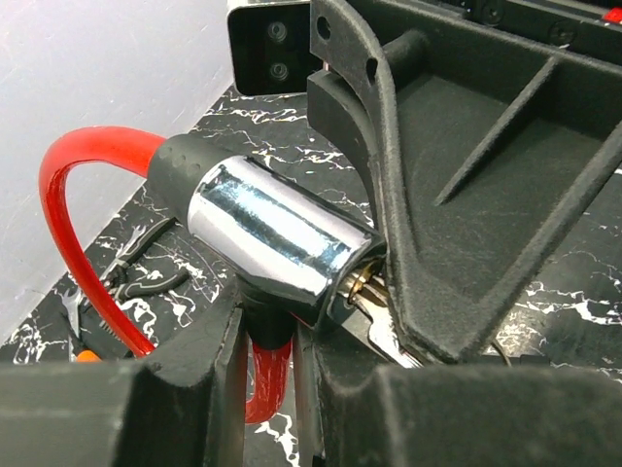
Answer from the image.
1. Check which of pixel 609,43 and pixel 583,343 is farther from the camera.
pixel 583,343
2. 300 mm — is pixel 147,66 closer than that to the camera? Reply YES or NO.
NO
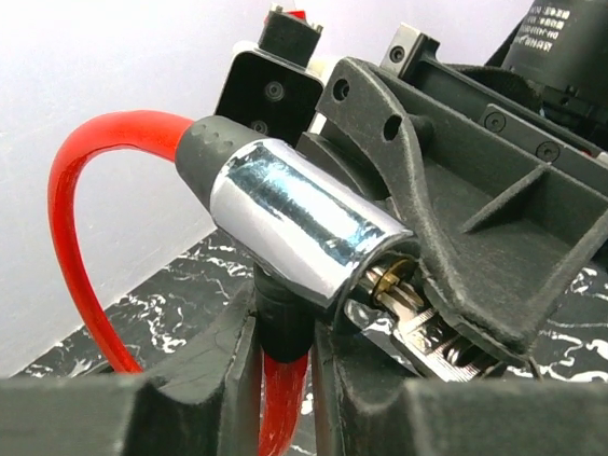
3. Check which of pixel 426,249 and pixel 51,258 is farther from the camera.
pixel 51,258
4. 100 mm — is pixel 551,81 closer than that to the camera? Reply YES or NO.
NO
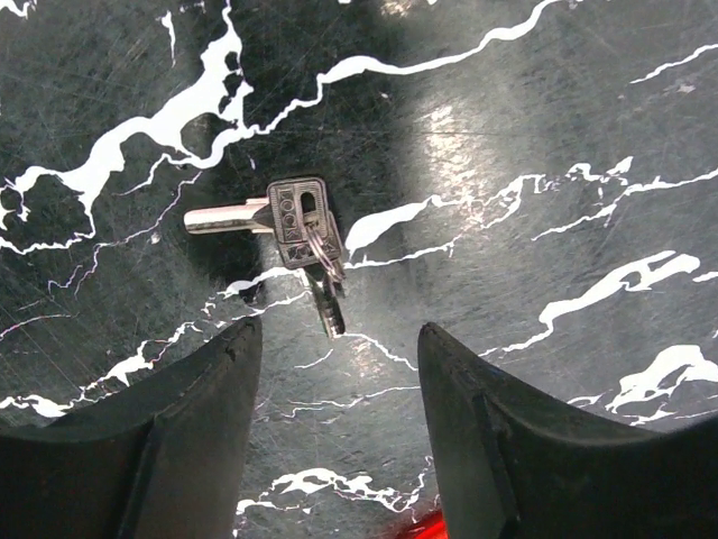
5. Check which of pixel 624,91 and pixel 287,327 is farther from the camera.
pixel 287,327
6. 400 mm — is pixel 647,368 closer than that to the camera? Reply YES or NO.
YES
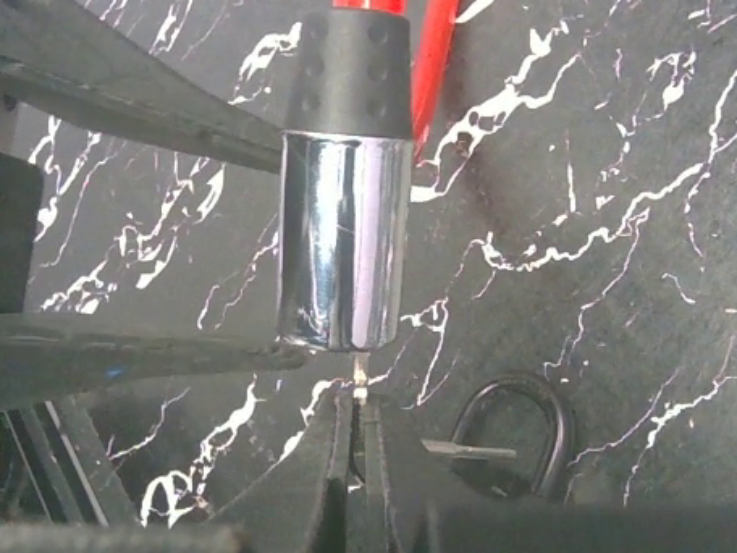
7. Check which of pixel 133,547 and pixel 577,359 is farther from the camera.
pixel 577,359
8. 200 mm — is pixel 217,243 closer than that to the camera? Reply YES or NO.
NO
